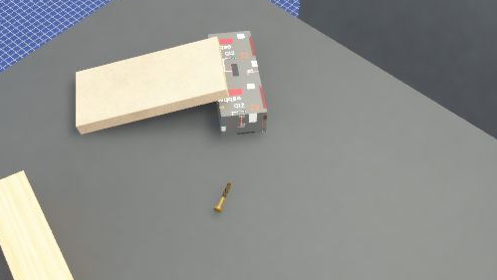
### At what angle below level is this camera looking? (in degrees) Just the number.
53

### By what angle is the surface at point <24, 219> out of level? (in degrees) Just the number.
0

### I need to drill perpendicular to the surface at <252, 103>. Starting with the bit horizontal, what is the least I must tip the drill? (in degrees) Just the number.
90

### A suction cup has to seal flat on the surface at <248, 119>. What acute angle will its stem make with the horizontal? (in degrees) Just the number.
1

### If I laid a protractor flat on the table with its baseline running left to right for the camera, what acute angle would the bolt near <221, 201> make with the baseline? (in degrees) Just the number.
70

